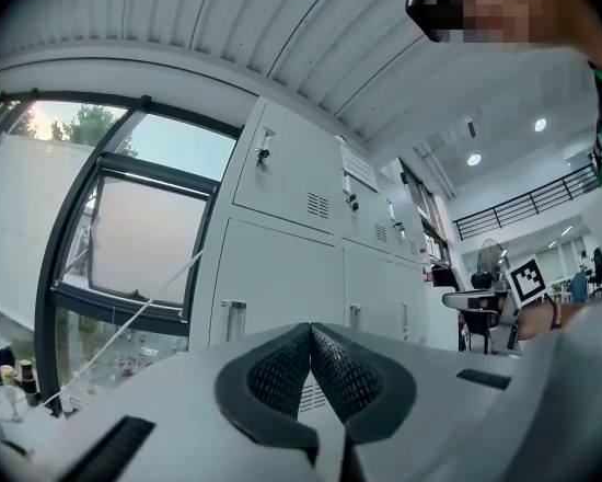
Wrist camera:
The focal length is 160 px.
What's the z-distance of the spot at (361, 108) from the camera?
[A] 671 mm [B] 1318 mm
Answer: B
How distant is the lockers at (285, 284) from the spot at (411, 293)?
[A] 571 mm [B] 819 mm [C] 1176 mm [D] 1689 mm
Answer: A
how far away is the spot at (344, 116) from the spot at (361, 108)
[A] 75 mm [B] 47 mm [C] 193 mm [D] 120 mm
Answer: C
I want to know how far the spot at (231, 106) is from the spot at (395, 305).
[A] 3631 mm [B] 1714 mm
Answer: B
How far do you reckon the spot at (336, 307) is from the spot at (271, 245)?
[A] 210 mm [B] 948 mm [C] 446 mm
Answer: A
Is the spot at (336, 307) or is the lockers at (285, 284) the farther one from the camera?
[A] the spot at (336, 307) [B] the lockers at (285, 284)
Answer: A
